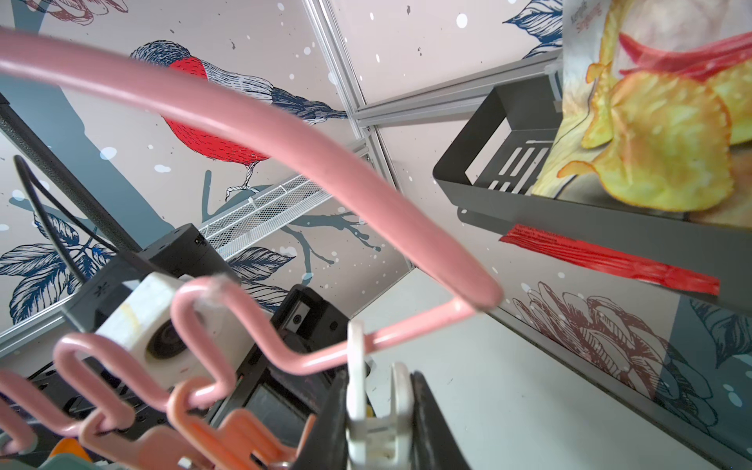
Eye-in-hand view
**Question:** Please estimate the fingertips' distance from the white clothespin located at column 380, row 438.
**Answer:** 21 mm

